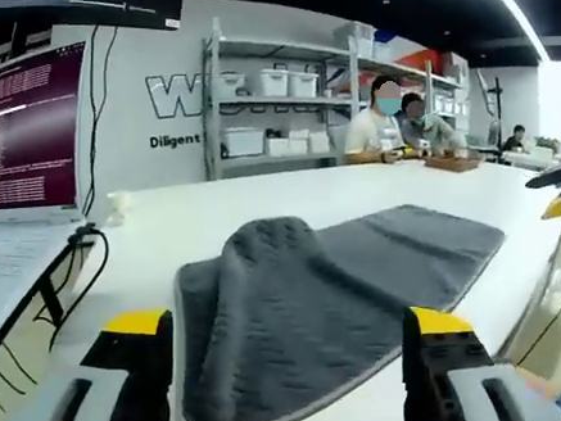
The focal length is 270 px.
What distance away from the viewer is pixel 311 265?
1.389 ft

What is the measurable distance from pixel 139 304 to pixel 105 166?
252.1 centimetres

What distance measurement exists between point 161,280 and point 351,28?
10.826 feet

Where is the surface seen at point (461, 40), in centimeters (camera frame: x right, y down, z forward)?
(340.5, -312.5, 350.0)

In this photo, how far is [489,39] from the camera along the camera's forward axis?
10.492 ft

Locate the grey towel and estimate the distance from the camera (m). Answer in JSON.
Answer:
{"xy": [317, 297], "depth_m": 0.350}

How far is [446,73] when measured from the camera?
4219mm

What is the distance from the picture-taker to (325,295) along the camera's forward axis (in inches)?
13.85

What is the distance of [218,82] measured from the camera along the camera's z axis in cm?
222.0

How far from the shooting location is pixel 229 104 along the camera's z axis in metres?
2.72

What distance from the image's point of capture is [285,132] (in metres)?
3.13

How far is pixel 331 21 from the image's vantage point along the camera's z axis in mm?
3033

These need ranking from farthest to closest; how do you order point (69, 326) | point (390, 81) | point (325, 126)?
point (325, 126) > point (390, 81) > point (69, 326)

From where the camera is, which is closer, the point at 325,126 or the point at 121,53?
the point at 121,53

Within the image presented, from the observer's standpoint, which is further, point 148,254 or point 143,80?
point 143,80

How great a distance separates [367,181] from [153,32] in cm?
260.7

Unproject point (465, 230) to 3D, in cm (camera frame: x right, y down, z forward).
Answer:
(42.0, 5.2, 51.7)

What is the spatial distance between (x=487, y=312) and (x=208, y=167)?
2.81m

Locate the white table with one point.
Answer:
(253, 213)
